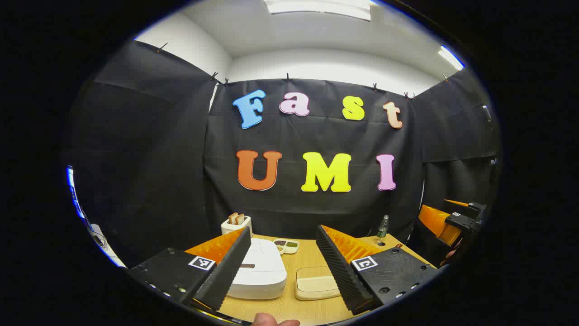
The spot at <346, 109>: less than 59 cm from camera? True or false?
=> false
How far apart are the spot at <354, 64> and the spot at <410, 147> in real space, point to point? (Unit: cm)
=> 108.5 cm
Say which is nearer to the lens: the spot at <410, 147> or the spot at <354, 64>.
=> the spot at <410, 147>
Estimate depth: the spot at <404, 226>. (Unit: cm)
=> 68.6 cm
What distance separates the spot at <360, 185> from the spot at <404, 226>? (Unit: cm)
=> 51.9 cm
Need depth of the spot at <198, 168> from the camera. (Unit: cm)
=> 85.5 cm
